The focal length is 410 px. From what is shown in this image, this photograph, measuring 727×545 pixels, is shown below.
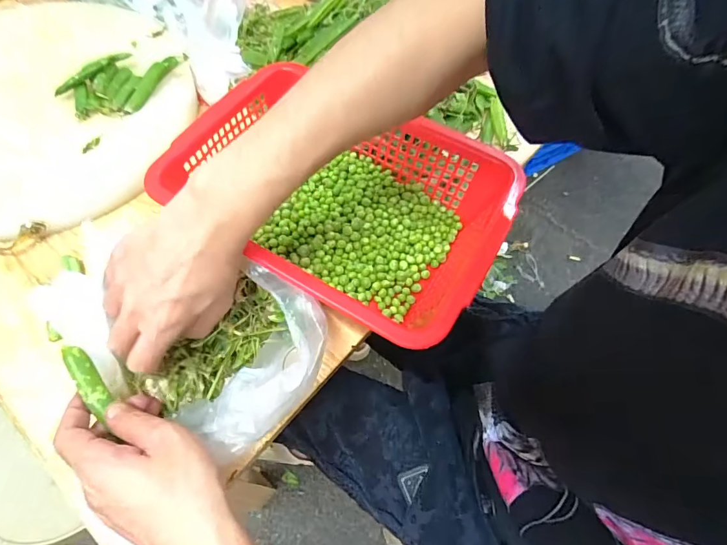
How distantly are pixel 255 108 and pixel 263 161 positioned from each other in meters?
0.211

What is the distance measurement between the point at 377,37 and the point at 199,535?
32.3cm

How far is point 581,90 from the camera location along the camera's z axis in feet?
0.884

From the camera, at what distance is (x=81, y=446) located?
25.3cm

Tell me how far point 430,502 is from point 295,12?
690 mm

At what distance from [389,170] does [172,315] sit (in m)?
0.282

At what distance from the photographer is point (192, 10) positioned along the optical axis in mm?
556

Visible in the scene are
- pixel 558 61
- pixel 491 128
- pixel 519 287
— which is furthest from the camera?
pixel 519 287

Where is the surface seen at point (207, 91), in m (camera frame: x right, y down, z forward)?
(-0.204, -0.236, 0.523)

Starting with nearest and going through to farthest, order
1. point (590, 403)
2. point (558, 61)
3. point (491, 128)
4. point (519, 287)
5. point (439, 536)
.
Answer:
point (558, 61) → point (590, 403) → point (439, 536) → point (491, 128) → point (519, 287)

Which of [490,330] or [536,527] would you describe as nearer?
[536,527]

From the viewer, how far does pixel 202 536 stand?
0.229 metres

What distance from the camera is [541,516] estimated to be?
0.324 m

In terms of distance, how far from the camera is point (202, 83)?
524 millimetres

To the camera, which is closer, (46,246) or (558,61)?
(558,61)

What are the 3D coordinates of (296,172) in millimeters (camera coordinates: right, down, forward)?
(-47, -69, 282)

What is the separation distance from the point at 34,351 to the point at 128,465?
0.639 feet

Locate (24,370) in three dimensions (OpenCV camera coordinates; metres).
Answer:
(-0.300, 0.087, 0.340)

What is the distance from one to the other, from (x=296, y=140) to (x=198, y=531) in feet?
0.814

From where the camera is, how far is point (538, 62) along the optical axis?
0.865ft

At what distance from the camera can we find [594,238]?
4.602ft

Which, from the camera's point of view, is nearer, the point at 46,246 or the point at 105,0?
the point at 46,246

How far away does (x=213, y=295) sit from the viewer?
304 mm
